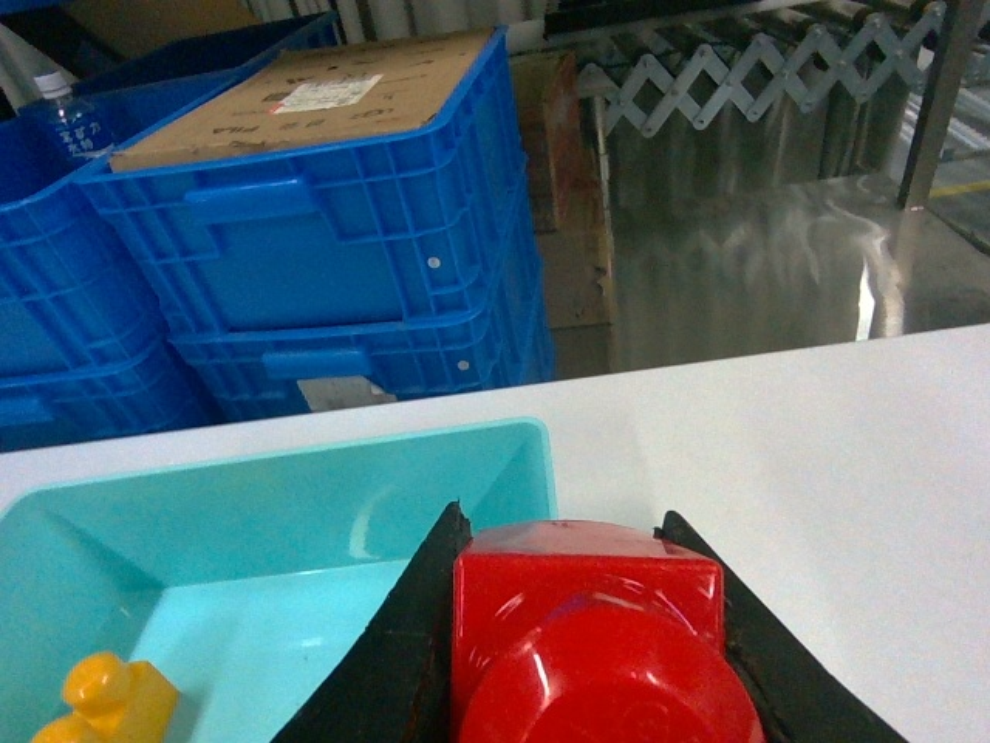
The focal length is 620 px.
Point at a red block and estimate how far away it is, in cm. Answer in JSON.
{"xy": [590, 630], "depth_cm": 6.1}
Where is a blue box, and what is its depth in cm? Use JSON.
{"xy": [238, 573], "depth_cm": 41.1}
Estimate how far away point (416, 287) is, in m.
0.529
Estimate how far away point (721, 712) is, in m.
0.060
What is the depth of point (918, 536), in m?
0.371
